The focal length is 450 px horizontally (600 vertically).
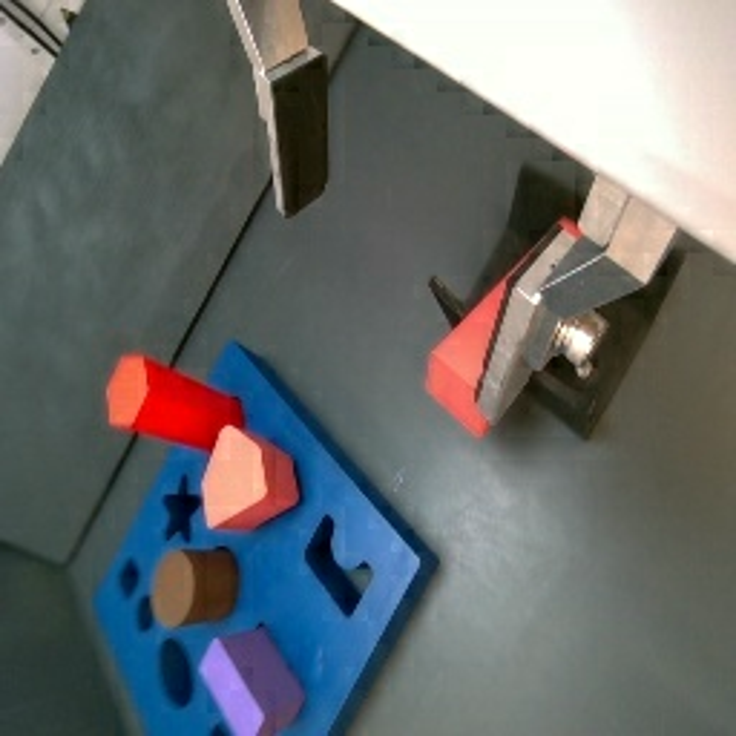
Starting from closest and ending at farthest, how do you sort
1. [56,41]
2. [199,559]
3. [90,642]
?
[199,559] < [90,642] < [56,41]

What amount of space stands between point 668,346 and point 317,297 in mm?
290

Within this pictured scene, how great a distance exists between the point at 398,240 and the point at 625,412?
0.215 metres

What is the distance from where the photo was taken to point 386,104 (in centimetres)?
45.5

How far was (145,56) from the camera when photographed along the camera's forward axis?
1.440 ft

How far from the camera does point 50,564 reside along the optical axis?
503 mm

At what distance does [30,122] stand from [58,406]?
0.213 meters

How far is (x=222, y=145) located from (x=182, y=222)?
0.075 metres

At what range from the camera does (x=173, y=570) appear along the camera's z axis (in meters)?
0.321

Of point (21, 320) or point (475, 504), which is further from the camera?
point (21, 320)

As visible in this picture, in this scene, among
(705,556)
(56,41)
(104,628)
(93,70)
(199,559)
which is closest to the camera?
(705,556)

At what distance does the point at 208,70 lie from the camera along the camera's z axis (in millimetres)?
455

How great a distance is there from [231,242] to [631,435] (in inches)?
15.81

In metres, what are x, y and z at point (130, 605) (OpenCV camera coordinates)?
(-0.203, 0.156, 0.396)

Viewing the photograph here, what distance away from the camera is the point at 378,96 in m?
0.462

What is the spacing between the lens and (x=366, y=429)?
391 mm

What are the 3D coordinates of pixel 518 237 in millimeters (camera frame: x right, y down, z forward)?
(129, -81, 362)

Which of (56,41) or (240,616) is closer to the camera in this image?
(240,616)

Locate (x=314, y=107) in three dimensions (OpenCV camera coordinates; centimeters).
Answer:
(-1.4, -6.0, 13.7)

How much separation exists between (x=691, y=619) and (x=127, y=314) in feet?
1.710

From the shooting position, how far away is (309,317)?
44.1 centimetres

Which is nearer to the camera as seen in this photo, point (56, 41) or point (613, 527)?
point (613, 527)

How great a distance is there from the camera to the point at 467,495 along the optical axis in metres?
0.345
